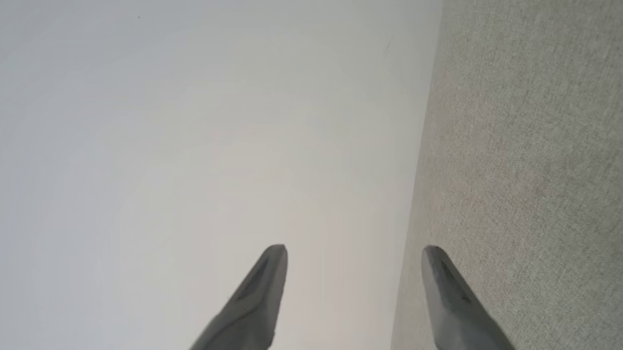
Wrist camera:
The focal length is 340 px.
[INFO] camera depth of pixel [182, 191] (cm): 61.6
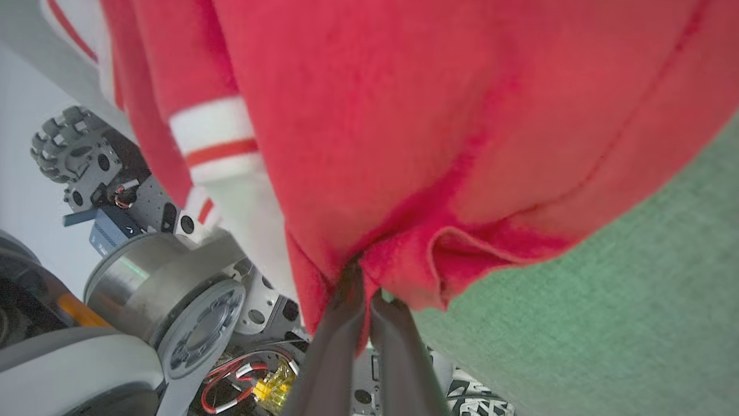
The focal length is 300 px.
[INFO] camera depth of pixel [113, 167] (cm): 35.3
